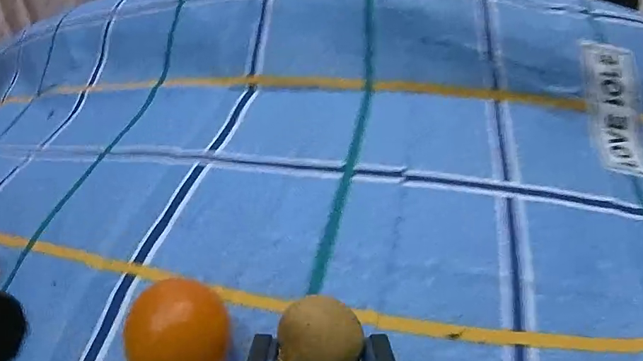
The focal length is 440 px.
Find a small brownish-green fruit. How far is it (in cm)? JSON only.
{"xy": [320, 337], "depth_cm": 10.9}
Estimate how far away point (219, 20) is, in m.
0.29
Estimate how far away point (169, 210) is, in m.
0.20
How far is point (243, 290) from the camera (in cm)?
16.5
